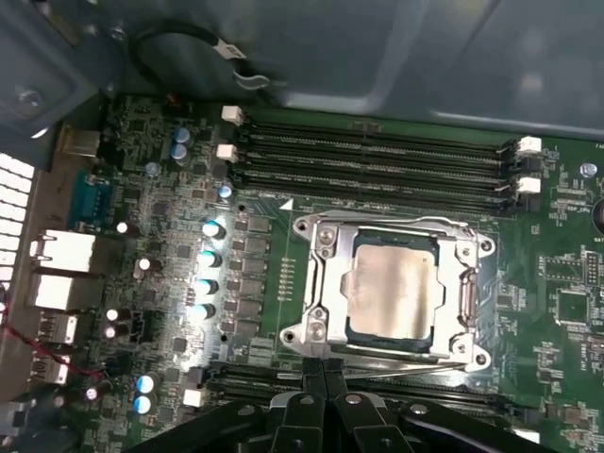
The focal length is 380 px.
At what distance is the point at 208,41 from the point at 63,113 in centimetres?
6.6

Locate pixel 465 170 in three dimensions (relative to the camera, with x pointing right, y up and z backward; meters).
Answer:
(0.086, 0.031, -0.193)

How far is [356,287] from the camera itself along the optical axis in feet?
0.593

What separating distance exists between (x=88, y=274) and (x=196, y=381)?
0.232 ft

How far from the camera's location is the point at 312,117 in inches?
7.86

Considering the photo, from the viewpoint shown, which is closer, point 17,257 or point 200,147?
point 17,257

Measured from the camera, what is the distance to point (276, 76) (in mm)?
183

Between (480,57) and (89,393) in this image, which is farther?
(89,393)

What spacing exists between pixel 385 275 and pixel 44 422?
171 mm

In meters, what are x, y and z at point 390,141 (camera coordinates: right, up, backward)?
(0.047, 0.047, -0.195)

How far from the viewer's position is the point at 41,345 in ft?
0.557

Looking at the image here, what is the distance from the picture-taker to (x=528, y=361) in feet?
0.596

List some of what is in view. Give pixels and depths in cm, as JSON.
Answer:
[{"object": "pale silver cpu", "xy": [392, 288], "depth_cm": 17.9}, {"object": "thin metal lever rod", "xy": [406, 352], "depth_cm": 17.8}, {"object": "silvery cpu cover", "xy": [326, 277], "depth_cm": 18.3}]

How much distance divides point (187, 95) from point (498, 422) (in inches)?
8.85

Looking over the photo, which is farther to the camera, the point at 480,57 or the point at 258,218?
the point at 258,218

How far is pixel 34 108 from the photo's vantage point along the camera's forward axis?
0.136m

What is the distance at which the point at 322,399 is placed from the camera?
0.112 meters

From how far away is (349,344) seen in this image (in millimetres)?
179
